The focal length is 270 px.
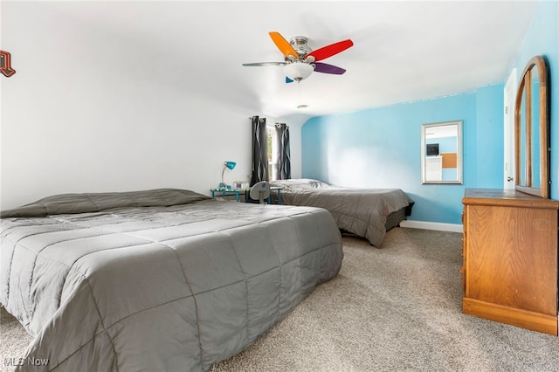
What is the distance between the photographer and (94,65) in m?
2.65

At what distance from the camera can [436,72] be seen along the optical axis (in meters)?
3.26

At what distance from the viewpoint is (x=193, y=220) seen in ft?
6.06

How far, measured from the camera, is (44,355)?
2.66 feet

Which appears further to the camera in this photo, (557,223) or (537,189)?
(537,189)

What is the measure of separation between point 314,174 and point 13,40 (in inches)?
187

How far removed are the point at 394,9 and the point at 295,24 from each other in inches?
29.5

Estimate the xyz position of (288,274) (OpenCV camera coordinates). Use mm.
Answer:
(58, 561, 1684)

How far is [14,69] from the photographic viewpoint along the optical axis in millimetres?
2180

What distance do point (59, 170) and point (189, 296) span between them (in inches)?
87.4

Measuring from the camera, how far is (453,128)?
166 inches

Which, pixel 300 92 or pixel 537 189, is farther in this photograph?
pixel 300 92

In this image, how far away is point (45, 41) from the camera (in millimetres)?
2320

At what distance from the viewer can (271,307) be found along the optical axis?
1519mm

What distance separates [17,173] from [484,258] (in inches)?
140

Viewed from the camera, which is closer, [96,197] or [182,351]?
[182,351]

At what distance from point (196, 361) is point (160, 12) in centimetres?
231

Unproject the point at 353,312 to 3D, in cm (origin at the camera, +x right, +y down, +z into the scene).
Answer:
(49, 83, 175)

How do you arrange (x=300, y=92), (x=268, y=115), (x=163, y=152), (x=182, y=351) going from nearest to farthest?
(x=182, y=351) < (x=163, y=152) < (x=300, y=92) < (x=268, y=115)

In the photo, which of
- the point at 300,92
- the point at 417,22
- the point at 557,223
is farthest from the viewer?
the point at 300,92

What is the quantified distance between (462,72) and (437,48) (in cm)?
91

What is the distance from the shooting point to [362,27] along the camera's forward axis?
2.23 meters

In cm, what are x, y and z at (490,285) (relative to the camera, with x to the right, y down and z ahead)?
(130, 62, 164)
